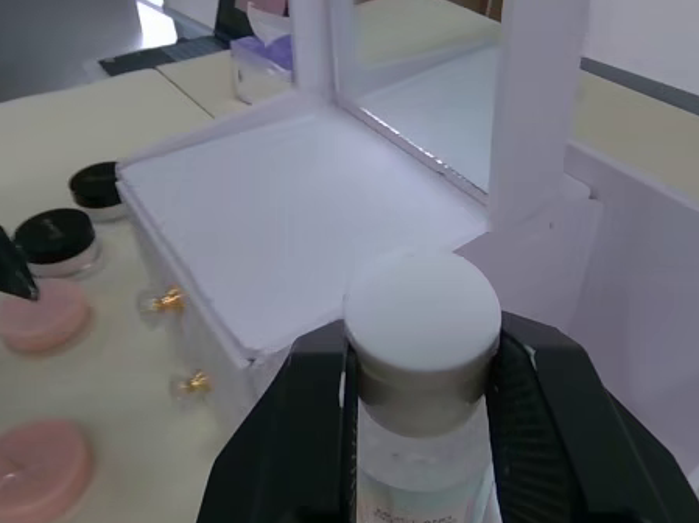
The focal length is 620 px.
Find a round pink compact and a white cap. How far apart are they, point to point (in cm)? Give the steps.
Round pink compact: at (33, 472), depth ≈ 29.9 cm
White cap: at (421, 316), depth ≈ 9.0 cm
Gap across the image ≈ 19.5 cm
Depth gap = 29.9 − 9.0 = 20.9 cm
Total distance = √(gap across the image² + depth gap²) = √(19.5² + 20.9²) = 28.6 cm
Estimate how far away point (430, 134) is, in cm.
29.9
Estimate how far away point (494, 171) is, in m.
0.234
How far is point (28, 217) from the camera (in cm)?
48.3
